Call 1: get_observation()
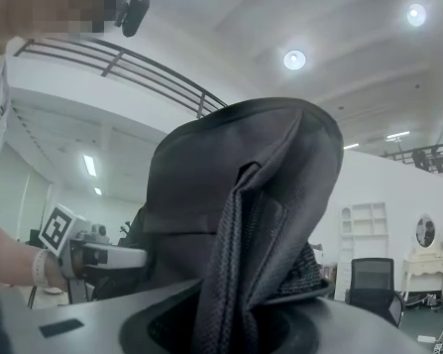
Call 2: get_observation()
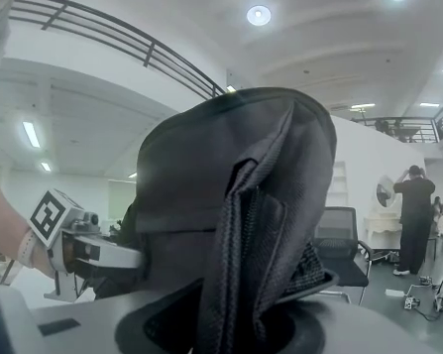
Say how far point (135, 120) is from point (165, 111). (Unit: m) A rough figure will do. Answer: 0.8m
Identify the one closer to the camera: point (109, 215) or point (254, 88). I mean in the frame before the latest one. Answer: Point (254, 88)
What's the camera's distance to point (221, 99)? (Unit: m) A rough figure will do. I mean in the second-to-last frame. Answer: 3.1m
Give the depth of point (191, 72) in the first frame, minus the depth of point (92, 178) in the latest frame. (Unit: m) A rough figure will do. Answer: -1.8m
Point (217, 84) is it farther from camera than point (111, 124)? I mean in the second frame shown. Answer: Yes
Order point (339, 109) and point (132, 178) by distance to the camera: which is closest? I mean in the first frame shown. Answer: Point (132, 178)
